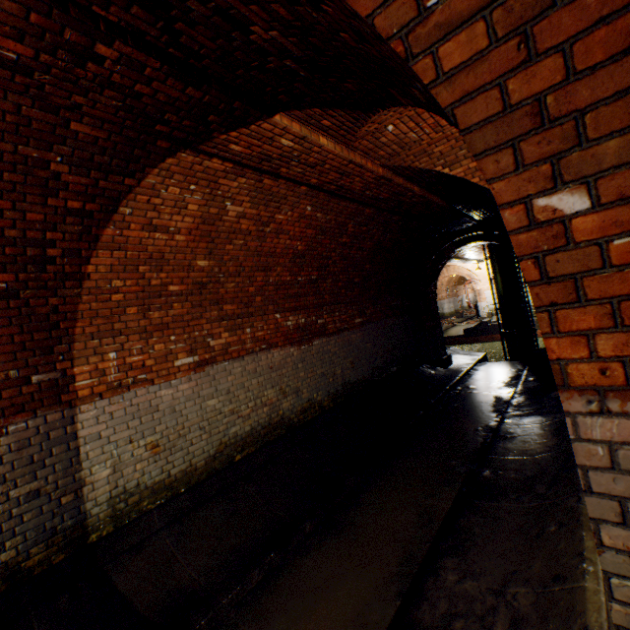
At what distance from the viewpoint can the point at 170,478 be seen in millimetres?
4387

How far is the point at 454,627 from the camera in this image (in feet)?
8.21

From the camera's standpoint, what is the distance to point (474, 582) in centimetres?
285

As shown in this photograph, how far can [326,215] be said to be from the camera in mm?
5977

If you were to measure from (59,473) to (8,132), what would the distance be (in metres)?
3.41

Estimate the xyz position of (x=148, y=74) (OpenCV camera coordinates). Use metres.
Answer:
(-1.21, -1.75, 2.29)

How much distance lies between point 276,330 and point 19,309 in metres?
3.77

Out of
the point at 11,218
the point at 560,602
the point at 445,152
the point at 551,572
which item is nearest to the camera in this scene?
the point at 560,602

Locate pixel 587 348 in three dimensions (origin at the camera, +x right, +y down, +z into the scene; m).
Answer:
(0.88, 0.11, 1.02)

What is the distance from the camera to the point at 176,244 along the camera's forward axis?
4336 mm

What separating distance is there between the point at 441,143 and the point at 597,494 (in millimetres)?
4464

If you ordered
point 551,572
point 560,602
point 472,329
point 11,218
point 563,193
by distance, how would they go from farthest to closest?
point 472,329 > point 11,218 > point 551,572 > point 560,602 > point 563,193

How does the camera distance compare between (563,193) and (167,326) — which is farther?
(167,326)

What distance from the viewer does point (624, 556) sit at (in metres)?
1.04

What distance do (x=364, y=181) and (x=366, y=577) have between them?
5123 mm

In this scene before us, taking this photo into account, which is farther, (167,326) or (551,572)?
(167,326)

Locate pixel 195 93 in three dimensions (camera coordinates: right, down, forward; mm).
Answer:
(-968, -1796, 2549)

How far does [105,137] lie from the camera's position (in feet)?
9.58

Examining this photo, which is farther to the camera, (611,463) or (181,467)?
(181,467)

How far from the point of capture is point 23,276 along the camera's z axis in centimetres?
327

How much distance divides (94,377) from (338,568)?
362cm

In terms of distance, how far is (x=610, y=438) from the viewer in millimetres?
1019

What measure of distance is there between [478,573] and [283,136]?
15.4 ft
